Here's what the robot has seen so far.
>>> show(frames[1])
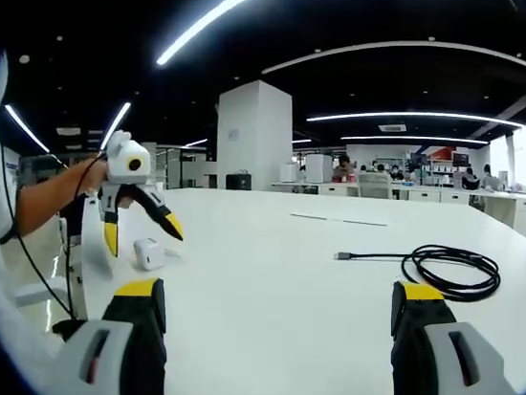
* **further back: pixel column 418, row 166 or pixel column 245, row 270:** pixel column 418, row 166
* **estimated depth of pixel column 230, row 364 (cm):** 10.6
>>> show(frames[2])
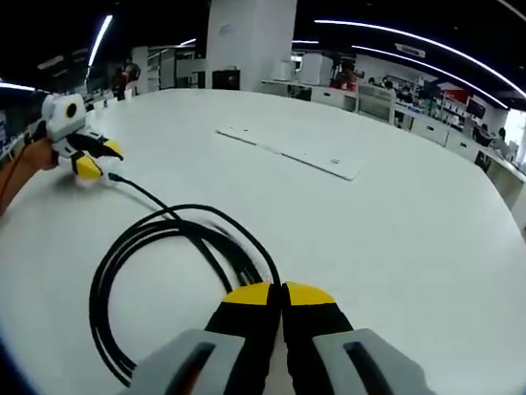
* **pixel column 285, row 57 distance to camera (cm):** 280.5
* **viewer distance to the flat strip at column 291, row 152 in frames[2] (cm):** 34.6
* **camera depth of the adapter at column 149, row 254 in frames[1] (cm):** 24.2
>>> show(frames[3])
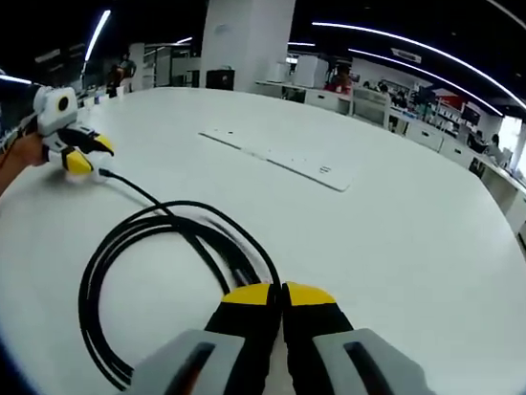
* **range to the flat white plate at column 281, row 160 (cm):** 31.2
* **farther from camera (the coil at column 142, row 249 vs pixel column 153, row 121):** pixel column 153, row 121
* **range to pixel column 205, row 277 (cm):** 13.9
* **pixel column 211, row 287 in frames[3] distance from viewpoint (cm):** 13.3
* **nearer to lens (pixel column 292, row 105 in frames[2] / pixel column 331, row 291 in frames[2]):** pixel column 331, row 291 in frames[2]
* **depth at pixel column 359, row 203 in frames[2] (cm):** 23.3
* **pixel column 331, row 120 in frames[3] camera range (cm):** 63.4
